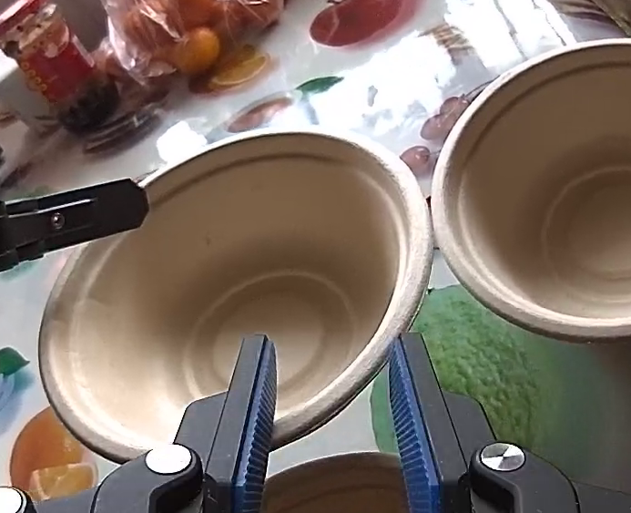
[request] Seen from the camera, which is farther off, pixel 487,97 or pixel 226,484?
[reply] pixel 487,97
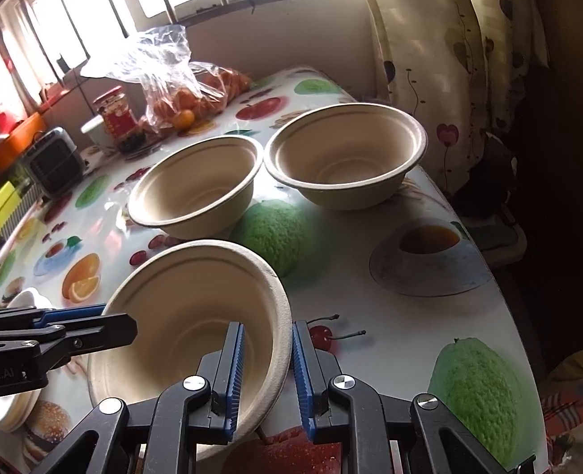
[request] Seen from the camera, which is farther off, pixel 254,158 or pixel 469,119?
[reply] pixel 469,119
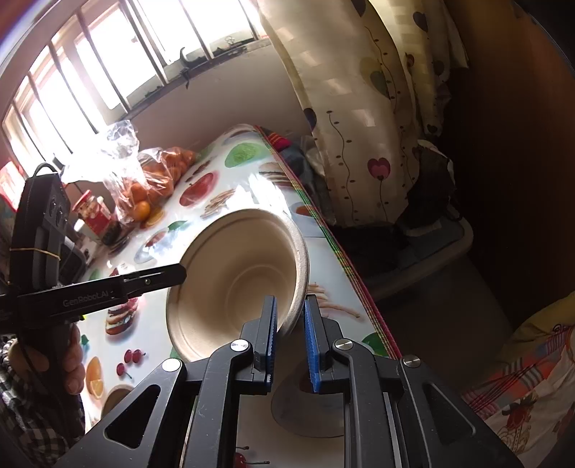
[request] Seen from the camera, which is farther off, pixel 203,281 or pixel 151,212?
[reply] pixel 151,212
